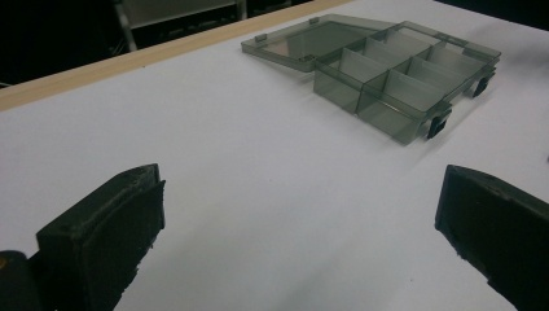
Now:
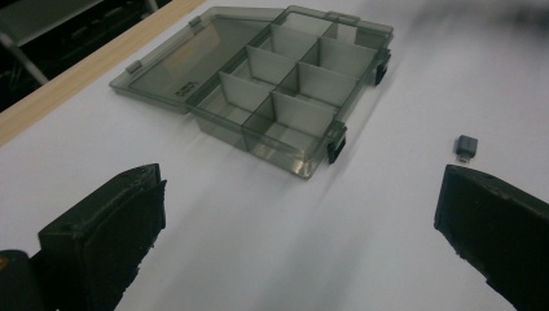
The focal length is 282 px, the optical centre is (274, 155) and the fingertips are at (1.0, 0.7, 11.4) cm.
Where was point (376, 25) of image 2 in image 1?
[484, 48]
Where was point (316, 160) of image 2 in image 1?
[418, 130]
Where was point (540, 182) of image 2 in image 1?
out of view
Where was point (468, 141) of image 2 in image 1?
out of view
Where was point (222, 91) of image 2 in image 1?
[338, 66]
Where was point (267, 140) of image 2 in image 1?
[387, 98]
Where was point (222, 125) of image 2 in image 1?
[344, 82]
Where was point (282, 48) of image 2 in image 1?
[396, 47]
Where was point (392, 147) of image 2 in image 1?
[486, 143]
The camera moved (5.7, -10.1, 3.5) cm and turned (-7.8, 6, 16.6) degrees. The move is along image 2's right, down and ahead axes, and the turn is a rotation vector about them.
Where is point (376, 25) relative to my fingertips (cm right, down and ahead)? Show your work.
Match in image 1: (484, 48)
Lens distortion: small
Without the rotation = (484, 48) rotated by (7.8, -6, -16.6) degrees = (411, -43)
Disparity in y = -43 - 25 = -68 px
Pixels from centre = -43 - 155 = -198 px
Depth = (focal length * move down - pixels from centre * move ahead) / disparity = (282 * (-10.1) - (-198) * 3.5) / (-68) = (-2848.2 - (-693)) / (-68) = -2155.2 / (-68) = 31.7 cm
Right of the camera = (x - centre x) * depth / focal length = (376 - 274) * 31.7 / 282 = 11.5 cm
Down from the camera = (y - centre y) * depth / focal length = (25 - 155) * 31.7 / 282 = -14.6 cm
From the fingertips = (right, down, depth) - fingertips = (11.5, -14.6, 31.7) - (1.0, 0.7, 11.4) = (10.5, -15.3, 20.3) cm
Between the fingers? no
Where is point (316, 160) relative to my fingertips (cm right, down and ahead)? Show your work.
Match in image 1: (418, 130)
Lens distortion: small
Without the rotation = (418, 130) rotated by (7.8, -6, -16.6) degrees = (368, 57)
Disparity in y = 57 - 160 = -103 px
Pixels from centre = 57 - 155 = -98 px
Depth = (focal length * move down - pixels from centre * move ahead) / disparity = (282 * (-10.1) - (-98) * 3.5) / (-103) = (-2848.2 - (-343)) / (-103) = -2505.2 / (-103) = 24.3 cm
Right of the camera = (x - centre x) * depth / focal length = (316 - 274) * 24.3 / 282 = 3.6 cm
Down from the camera = (y - centre y) * depth / focal length = (160 - 155) * 24.3 / 282 = 0.4 cm
From the fingertips = (right, down, depth) - fingertips = (3.6, 0.4, 24.3) - (1.0, 0.7, 11.4) = (2.6, -0.3, 12.9) cm
Between the fingers? no
